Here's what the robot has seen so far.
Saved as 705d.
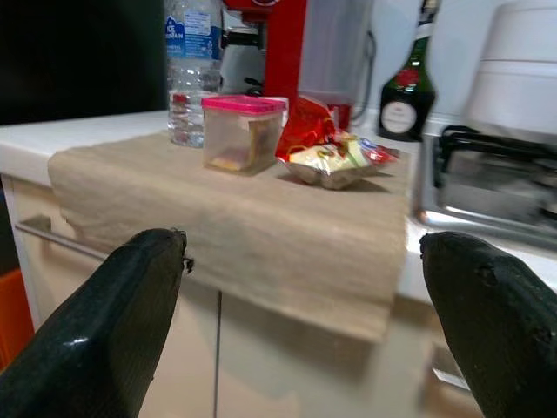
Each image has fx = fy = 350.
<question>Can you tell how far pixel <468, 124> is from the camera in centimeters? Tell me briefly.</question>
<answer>About 51 cm.</answer>
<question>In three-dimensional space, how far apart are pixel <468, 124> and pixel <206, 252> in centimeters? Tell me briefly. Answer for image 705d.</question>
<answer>Around 44 cm.</answer>
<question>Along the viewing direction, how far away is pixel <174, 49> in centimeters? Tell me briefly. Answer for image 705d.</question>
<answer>Depth: 38 cm.</answer>
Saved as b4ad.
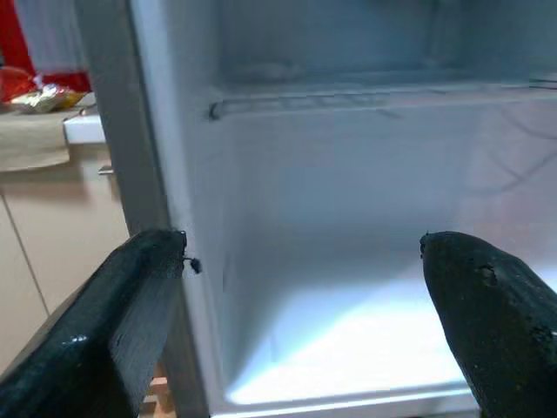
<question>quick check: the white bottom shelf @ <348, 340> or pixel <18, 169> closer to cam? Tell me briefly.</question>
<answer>The white bottom shelf @ <348, 340>, by the look of it.</answer>
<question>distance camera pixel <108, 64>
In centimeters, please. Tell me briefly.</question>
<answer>15 cm.</answer>
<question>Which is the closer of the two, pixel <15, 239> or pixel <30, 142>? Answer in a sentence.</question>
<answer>That would be pixel <30, 142>.</answer>
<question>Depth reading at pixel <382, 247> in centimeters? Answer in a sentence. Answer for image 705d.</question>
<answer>That's 23 cm.</answer>
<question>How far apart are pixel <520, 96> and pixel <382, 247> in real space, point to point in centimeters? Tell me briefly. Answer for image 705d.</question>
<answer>Best guess: 34 cm.</answer>
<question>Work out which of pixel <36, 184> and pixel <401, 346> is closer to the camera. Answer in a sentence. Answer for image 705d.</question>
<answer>Pixel <401, 346> sits closer.</answer>
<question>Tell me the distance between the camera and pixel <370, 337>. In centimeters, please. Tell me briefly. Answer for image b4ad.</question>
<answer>Depth: 29 cm.</answer>
